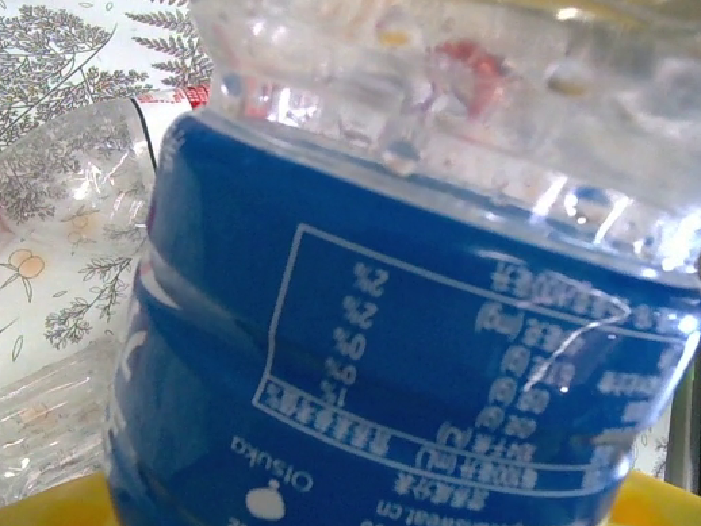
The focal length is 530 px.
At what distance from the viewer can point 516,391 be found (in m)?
0.05

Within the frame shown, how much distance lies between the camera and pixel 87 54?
0.937 ft

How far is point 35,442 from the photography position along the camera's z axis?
0.16 meters

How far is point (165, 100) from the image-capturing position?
0.787 feet

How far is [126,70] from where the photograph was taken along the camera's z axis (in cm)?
29.1

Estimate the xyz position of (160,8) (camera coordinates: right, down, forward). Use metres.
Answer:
(-0.115, -0.154, 0.317)

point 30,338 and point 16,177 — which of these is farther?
point 16,177

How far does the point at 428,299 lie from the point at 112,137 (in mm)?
232

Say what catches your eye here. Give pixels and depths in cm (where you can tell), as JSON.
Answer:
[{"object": "blue label", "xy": [413, 399], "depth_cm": 5.1}, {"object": "red-capped clear bottle", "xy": [35, 175]}]

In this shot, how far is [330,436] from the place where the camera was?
5.2 cm

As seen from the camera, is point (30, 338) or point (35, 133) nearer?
point (30, 338)

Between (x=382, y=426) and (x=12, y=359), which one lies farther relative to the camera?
(x=12, y=359)

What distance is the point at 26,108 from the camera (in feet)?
0.86

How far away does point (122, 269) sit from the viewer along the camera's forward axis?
0.25 metres

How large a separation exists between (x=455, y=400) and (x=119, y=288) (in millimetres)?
224

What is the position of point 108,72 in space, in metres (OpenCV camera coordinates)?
(-0.132, -0.105, 0.286)

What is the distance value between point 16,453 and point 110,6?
0.26 metres
